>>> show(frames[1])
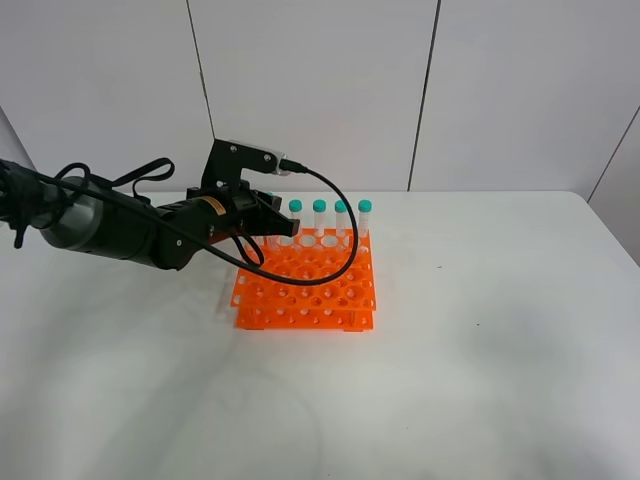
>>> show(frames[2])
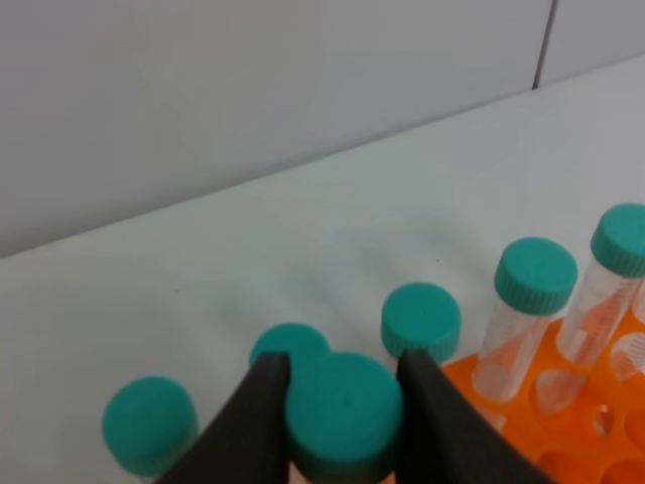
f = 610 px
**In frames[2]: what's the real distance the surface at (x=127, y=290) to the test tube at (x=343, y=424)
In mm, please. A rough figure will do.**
The distance from the surface at (x=127, y=290) to the test tube at (x=343, y=424) is 260 mm.

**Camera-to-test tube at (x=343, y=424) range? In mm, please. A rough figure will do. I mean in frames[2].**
The depth of the test tube at (x=343, y=424) is 94 mm.

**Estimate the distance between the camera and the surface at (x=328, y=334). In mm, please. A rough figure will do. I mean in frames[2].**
The surface at (x=328, y=334) lies at roughly 311 mm from the camera.

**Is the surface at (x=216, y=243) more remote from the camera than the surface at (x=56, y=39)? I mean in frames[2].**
yes

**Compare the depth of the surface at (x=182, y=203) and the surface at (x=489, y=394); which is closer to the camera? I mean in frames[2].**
Of the surface at (x=489, y=394) and the surface at (x=182, y=203), the one nearer the lens is the surface at (x=489, y=394).

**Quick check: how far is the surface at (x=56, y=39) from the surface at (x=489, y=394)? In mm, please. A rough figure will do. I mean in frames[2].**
The surface at (x=56, y=39) and the surface at (x=489, y=394) are 254 mm apart.

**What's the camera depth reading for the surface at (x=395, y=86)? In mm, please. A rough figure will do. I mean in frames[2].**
The depth of the surface at (x=395, y=86) is 407 mm.

